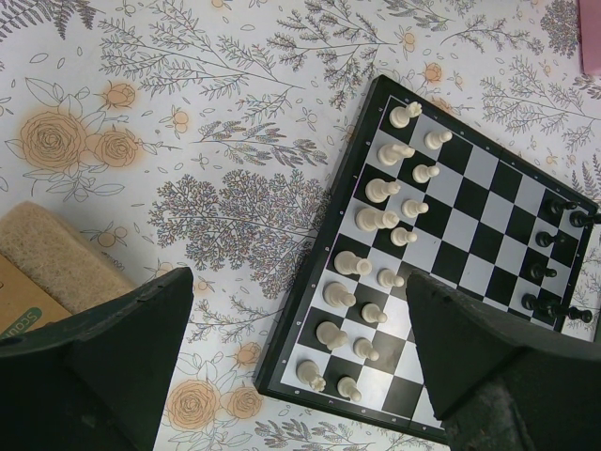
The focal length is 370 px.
Give me the difference in range between the surface at (444,22) and the surface at (221,154), the first being farther. [cm] Round it.
Answer: 6 centimeters.
Could you check if the surface at (432,419) is closer to the camera than 54 centimeters?
Answer: Yes.
Estimate depth: the surface at (273,125). [cm] Round it.
Answer: 30 centimeters.
How far away from the viewer does the surface at (456,408) sit (cm)? Round it.
Answer: 10 centimeters.
How far is the surface at (537,221) from me, looking through this camera (cm)? Round it.
Answer: 36 centimeters.
Check: the surface at (485,37) nearer than 80 centimeters to camera?
Answer: Yes.
